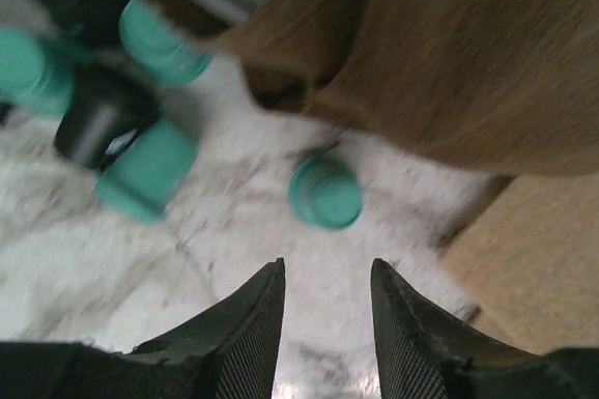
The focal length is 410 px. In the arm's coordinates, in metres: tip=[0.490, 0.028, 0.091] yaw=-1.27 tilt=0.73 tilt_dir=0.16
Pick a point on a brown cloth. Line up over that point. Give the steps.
Brown cloth: pixel (508, 73)
Going straight down, the gripper lands at: (306, 234)
Offset right in the image ~ 0.052 m
Offset up in the image ~ 0.064 m
Image right, in the arm's axes = (cos(yaw), sin(yaw)) = (cos(-1.27), sin(-1.27)) = (0.296, -0.955)
Image up, in the arm's axes = (-sin(yaw), cos(yaw)) = (0.955, 0.296)
Move = offset right * image right + offset up * image up = 0.052 * (0.296, -0.955) + 0.064 * (0.955, 0.296) = (0.077, -0.031) m
New position = tip + move = (0.490, 0.028) + (0.077, -0.031) = (0.567, -0.003) m
Length of the move = sqrt(0.077**2 + (-0.031)**2) = 0.083 m
Lined up already (within 0.02 m)? 0.083 >= 0.02, so no
